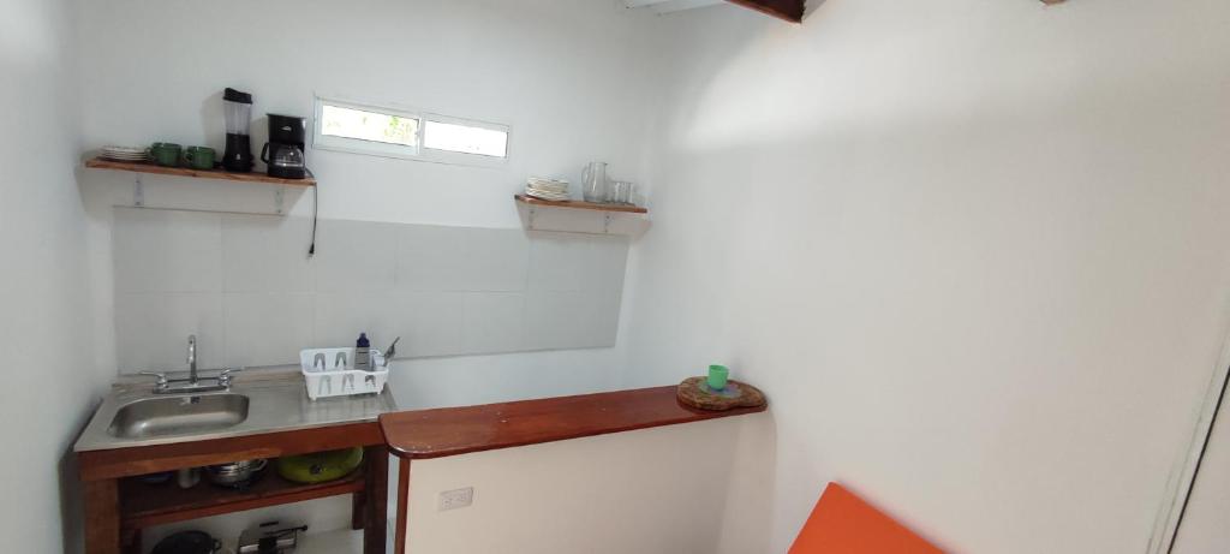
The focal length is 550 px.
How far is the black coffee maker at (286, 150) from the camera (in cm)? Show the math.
Opposite edges: (283, 114), (283, 178)
Actual span ~ 24.5 cm
Span in pixels = 178 - 114 = 64 px
Depth = focal length * actual span / span in pixels = 550 * 24.5 / 64 = 210.5 cm
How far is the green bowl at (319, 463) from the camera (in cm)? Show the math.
Opposite edges: (277, 471), (363, 459)
Actual span ~ 33.9 cm
Span in pixels = sqrt((363 - 277)**2 + (471 - 459)**2) = 87 px
Depth = focal length * actual span / span in pixels = 550 * 33.9 / 87 = 214.3 cm
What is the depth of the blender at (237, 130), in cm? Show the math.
Opposite edges: (238, 89), (237, 172)
Actual span ~ 31.2 cm
Span in pixels = sqrt((238 - 237)**2 + (172 - 89)**2) = 83 px
Depth = focal length * actual span / span in pixels = 550 * 31.2 / 83 = 206.7 cm
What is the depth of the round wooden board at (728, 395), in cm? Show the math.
Opposite edges: (675, 391), (768, 401)
Actual span ~ 35.2 cm
Span in pixels = sqrt((768 - 675)**2 + (401 - 391)**2) = 94 px
Depth = focal length * actual span / span in pixels = 550 * 35.2 / 94 = 206.0 cm
